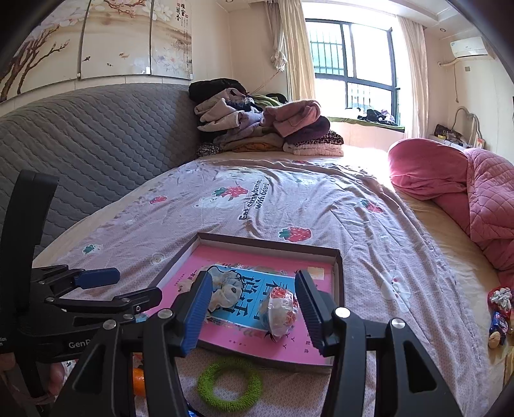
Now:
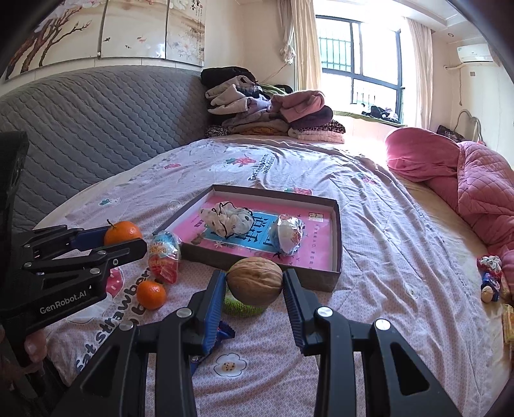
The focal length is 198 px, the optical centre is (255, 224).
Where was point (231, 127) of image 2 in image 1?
[223, 145]
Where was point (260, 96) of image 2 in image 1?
[252, 109]
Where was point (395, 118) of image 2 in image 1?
[392, 120]
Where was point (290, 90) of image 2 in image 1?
[283, 99]
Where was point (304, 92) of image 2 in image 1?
[298, 103]
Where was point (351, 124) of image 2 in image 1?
[348, 131]
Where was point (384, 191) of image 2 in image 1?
[391, 221]
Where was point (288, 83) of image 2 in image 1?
[281, 91]
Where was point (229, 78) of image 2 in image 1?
[218, 92]
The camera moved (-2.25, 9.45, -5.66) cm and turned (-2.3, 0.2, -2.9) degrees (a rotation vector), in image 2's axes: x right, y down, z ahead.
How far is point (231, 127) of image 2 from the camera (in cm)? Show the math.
Same point in image 1: (223, 145)
Lens distortion: too large to triangulate
Depth by eye ≈ 131.4 cm
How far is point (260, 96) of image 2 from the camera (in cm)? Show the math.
Same point in image 1: (252, 109)
Lens distortion: too large to triangulate
Depth by eye ≈ 132.4 cm
